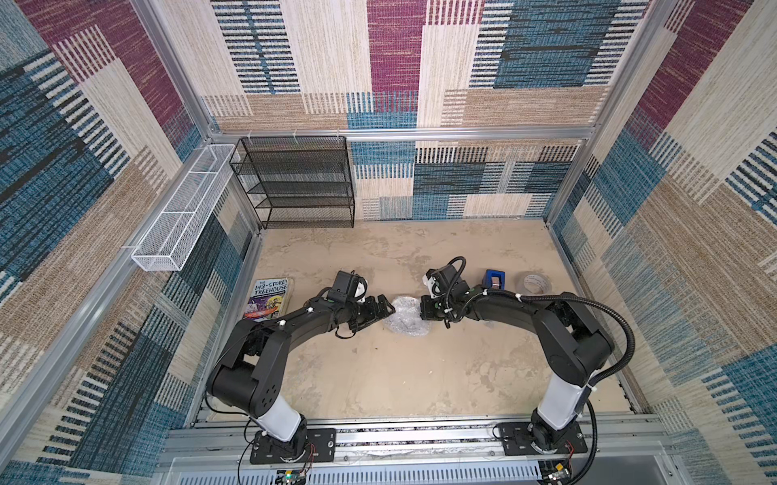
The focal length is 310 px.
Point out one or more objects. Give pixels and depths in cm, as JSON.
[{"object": "blue tape dispenser", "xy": [488, 275], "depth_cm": 99.9}, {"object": "aluminium front rail frame", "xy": [363, 454], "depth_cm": 73.9}, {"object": "white wire mesh basket", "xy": [172, 237], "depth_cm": 72.9}, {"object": "black wire shelf rack", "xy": [288, 182], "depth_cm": 112.1}]
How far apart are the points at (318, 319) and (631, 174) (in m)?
0.90
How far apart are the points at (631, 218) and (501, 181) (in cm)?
42.2
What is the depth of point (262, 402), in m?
0.46
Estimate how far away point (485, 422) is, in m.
0.80
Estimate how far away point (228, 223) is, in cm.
106.8
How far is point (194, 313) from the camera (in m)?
0.88
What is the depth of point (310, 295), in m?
1.03
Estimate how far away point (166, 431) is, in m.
0.77
